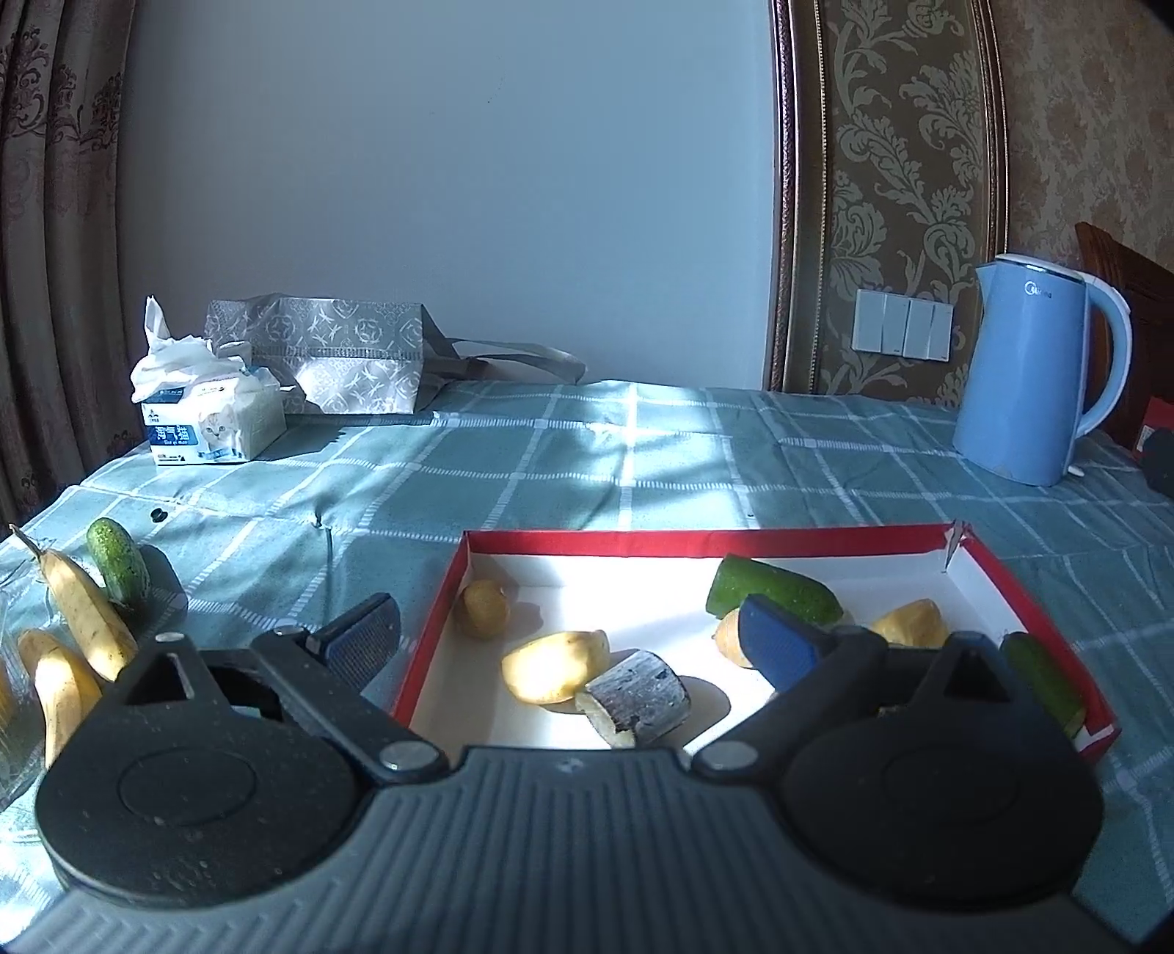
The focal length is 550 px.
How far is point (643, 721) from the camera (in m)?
0.185
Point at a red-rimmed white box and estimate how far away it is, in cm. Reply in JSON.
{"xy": [661, 541], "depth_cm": 30.2}
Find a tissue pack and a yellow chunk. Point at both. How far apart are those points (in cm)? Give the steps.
Tissue pack: at (213, 426), depth ≈ 43.9 cm
Yellow chunk: at (555, 665), depth ≈ 20.9 cm
Offset in the image plane ≈ 35.1 cm
Depth offset = 43.9 − 20.9 = 23.0 cm
Distance = √(offset in the image plane² + depth offset²) = √(35.1² + 23.0²) = 42.0 cm
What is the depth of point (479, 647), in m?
0.258
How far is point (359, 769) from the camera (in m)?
0.058
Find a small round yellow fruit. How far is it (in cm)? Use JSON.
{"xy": [485, 607], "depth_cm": 25.8}
